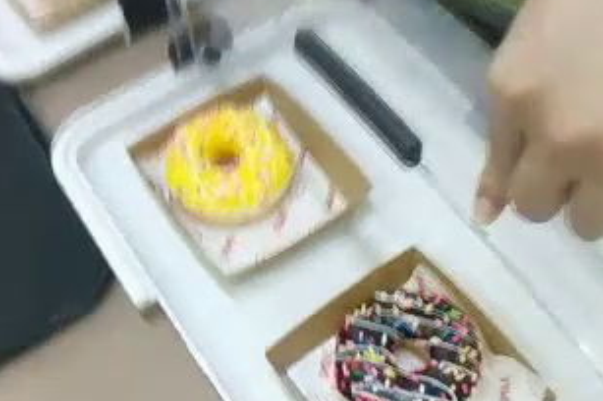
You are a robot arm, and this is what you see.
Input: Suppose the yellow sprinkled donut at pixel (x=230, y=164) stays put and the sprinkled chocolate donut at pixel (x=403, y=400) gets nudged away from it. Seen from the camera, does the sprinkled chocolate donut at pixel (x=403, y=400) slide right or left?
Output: Right
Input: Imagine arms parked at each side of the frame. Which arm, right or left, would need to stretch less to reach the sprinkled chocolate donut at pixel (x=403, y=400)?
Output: Right
